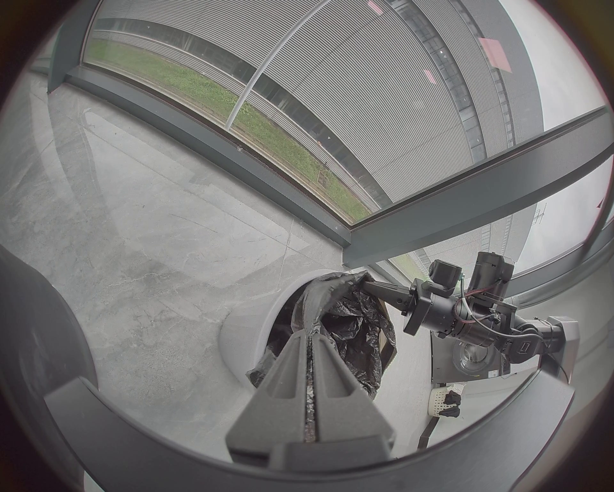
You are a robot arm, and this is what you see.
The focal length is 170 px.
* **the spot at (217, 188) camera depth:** 39 centimeters
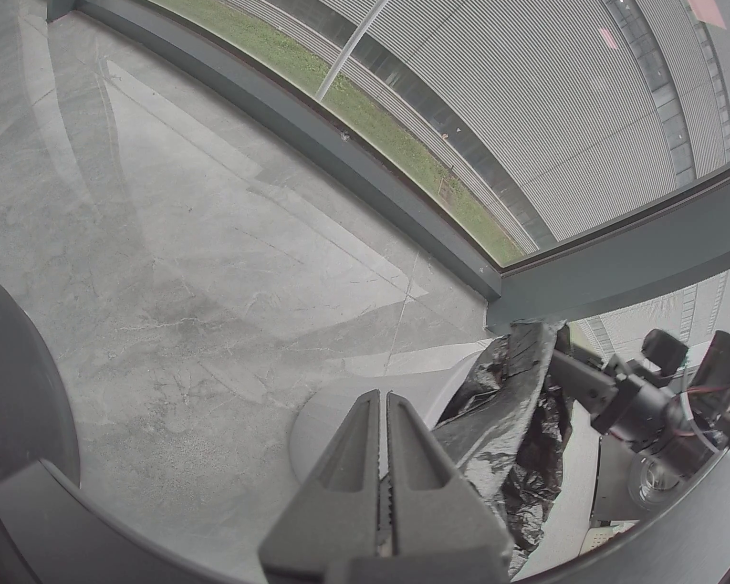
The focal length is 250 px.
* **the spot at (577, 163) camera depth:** 31 centimeters
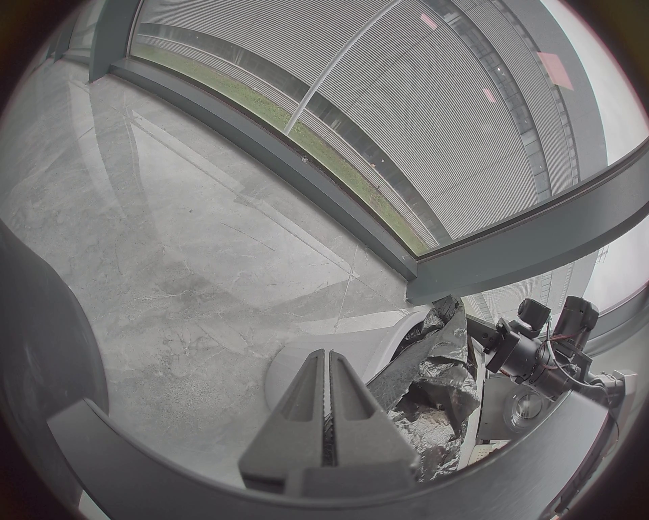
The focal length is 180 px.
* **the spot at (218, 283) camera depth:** 27 centimeters
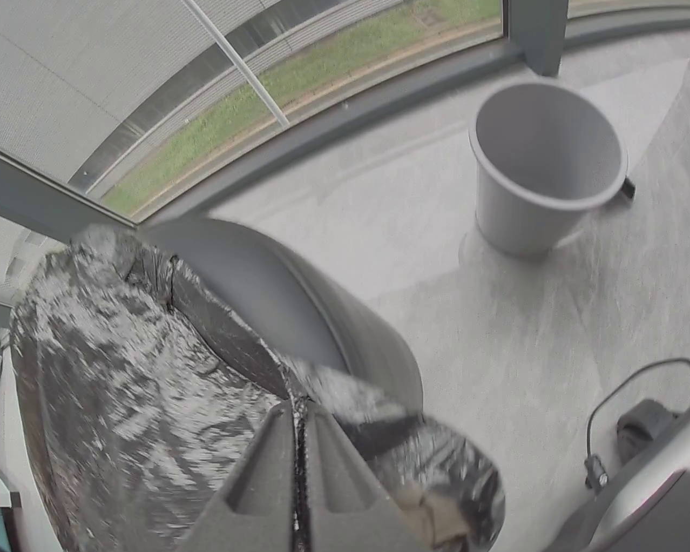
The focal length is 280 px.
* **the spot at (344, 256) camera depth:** 62 centimeters
